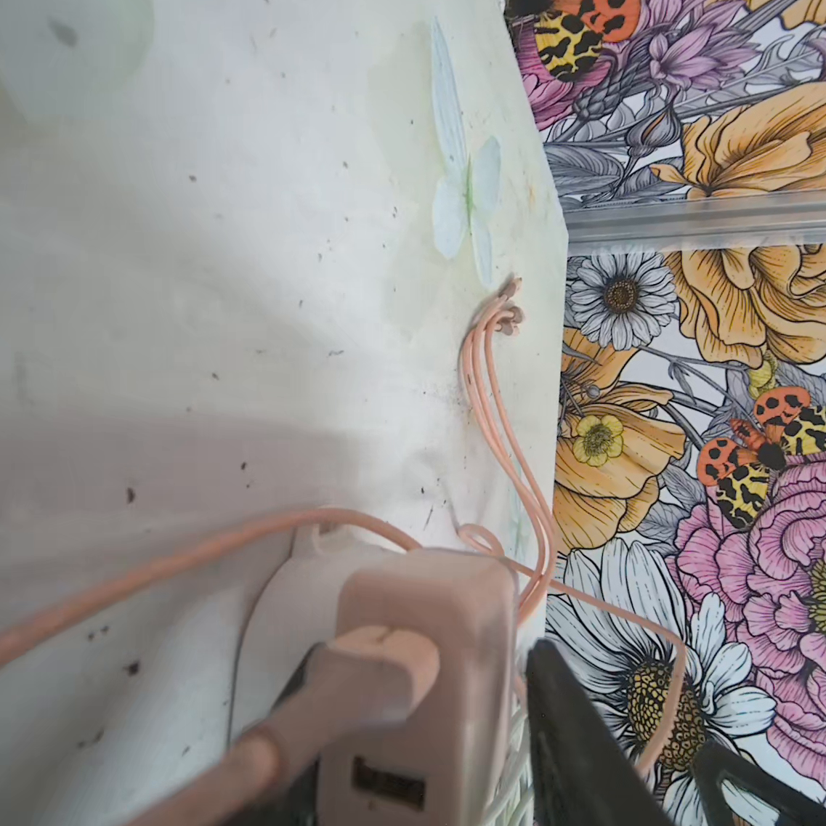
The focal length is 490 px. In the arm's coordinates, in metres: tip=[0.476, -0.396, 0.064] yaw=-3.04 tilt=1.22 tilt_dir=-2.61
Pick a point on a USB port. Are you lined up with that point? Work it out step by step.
USB port: pixel (397, 793)
Going straight down, the gripper lands at: (431, 677)
Error right in the image ≈ -0.015 m
Error up in the image ≈ -0.010 m
Image right, in the arm's axes = (cos(yaw), sin(yaw)) = (cos(-3.04), sin(-3.04)) = (-0.995, -0.101)
Image up, in the arm's axes = (-sin(yaw), cos(yaw)) = (0.101, -0.995)
Move = error right * image right + error up * image up = -0.015 * (-0.995, -0.101) + (-0.010) * (0.101, -0.995) = (0.014, 0.011) m
Target = tip + move = (0.476, -0.396) + (0.014, 0.011) = (0.490, -0.385) m
Length of the move = sqrt(0.014^2 + 0.011^2) = 0.018 m
Lined up (within 0.02 m)? 0.018 < 0.02, so yes
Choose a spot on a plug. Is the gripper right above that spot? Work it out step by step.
Plug: pixel (450, 742)
Going straight down, the gripper lands at: (431, 677)
Error right in the image ≈ -0.011 m (measured in the arm's xy plane; from this camera angle, the point appears right of the landing spot)
Error up in the image ≈ -0.002 m
Image right, in the arm's axes = (cos(yaw), sin(yaw)) = (cos(-3.04), sin(-3.04)) = (-0.995, -0.101)
Image up, in the arm's axes = (-sin(yaw), cos(yaw)) = (0.101, -0.995)
Move = error right * image right + error up * image up = -0.011 * (-0.995, -0.101) + (-0.002) * (0.101, -0.995) = (0.011, 0.003) m
Target = tip + move = (0.476, -0.396) + (0.011, 0.003) = (0.487, -0.393) m
Length of the move = sqrt(0.011^2 + 0.003^2) = 0.011 m
Lined up (within 0.02 m)? 0.011 < 0.02, so yes
